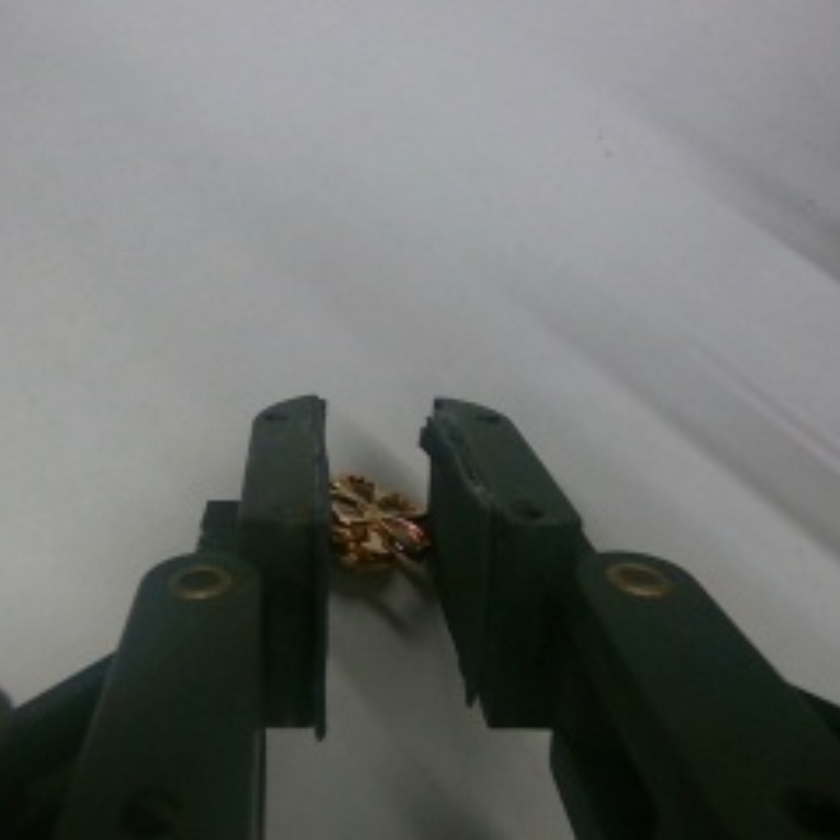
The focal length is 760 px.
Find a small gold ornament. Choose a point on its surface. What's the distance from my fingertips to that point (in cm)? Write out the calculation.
Where the fingertips would meet: at (370, 463), depth ≈ 11.2 cm
Small gold ornament: at (379, 537), depth ≈ 9.6 cm
Ahead = object depth − fingertip depth = 9.6 − 11.2 = -1.6 cm
Right of the fingertips ≈ 0.0 cm
Down from the fingertips ≈ 0.8 cm
Distance = √(ahead² + right² + down²) = √((-1.6)² + 0.0² + 0.8²) = 1.8 cm
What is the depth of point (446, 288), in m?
0.129
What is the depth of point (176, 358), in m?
0.125
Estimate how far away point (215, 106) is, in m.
0.145
